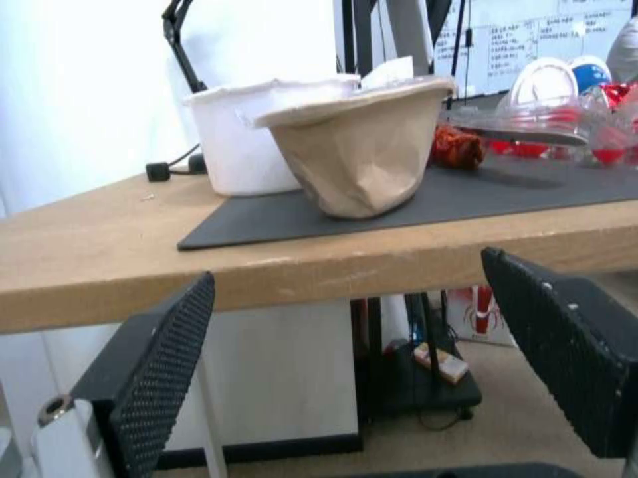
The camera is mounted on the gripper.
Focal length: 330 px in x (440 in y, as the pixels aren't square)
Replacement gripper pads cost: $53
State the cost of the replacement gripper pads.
$53
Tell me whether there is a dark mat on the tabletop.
Yes, there is.
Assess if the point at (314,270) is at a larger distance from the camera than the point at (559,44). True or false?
false
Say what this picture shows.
A gripper's two black textured pads face a wooden table holding a tan bowl, a white tub and some clear plastic packaging on a dark mat.
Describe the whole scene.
A wooden table with a dark mat holds a tan bowl, a white container and a clutter of clear plastic and red items. Behind it are a pale wall and a white surface with handwriting, and below it a low black platform stands on the floor. Two black gripper pads frame the view from either side.
